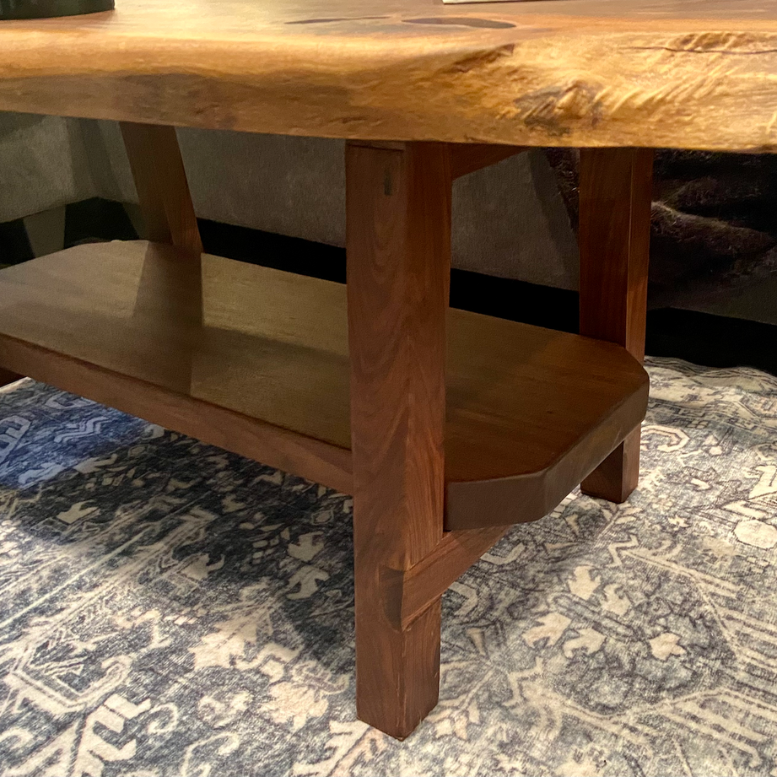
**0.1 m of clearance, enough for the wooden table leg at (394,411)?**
Yep.

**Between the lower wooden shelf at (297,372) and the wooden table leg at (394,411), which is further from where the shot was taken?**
The lower wooden shelf.

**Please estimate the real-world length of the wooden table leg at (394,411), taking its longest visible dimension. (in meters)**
0.394 m.

